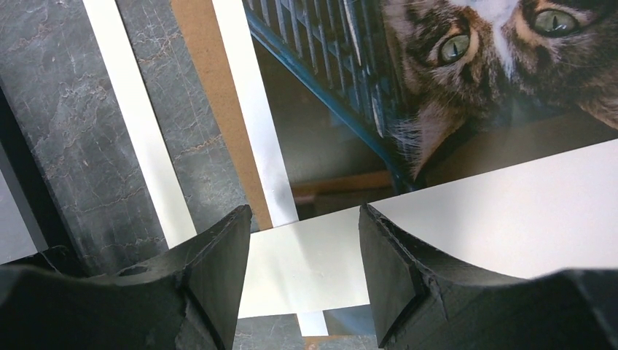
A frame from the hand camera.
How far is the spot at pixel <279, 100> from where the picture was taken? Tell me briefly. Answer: Looks like 16.1 centimeters.
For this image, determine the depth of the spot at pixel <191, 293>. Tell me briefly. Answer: Approximately 7.3 centimeters.
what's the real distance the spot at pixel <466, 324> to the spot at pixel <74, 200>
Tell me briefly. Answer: 27.0 centimeters
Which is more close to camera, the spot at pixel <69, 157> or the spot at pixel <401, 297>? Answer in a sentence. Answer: The spot at pixel <401, 297> is nearer.
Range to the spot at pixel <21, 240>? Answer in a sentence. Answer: That's 24.2 centimeters.
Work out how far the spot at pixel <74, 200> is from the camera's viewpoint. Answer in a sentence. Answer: The spot at pixel <74, 200> sits about 23.3 centimeters away.
